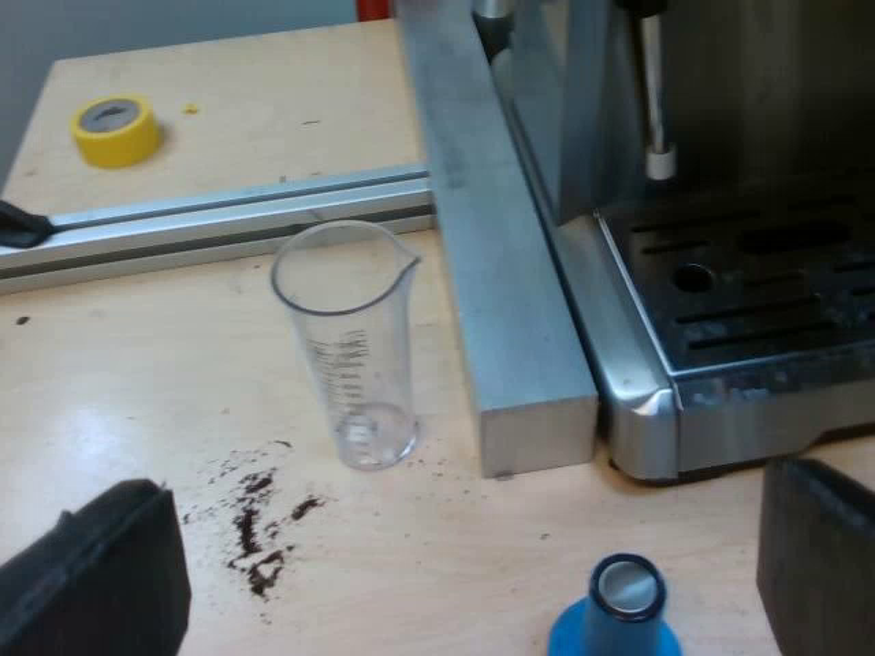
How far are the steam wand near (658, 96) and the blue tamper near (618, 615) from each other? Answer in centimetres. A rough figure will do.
23cm
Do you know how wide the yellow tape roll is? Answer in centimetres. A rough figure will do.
6cm
